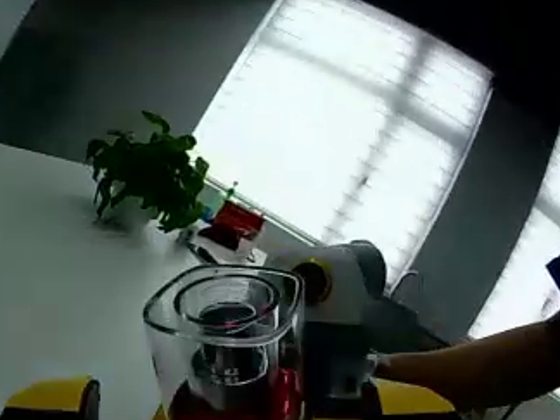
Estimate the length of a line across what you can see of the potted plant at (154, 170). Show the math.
Real size ≈ 35.8 cm
Endpoints: (89, 162), (204, 177)
Apparent size = √((204 − 89)² + (177 − 162)²) = 116 px
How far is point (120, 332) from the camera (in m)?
0.542
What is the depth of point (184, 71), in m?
2.632
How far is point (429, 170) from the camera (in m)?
2.284
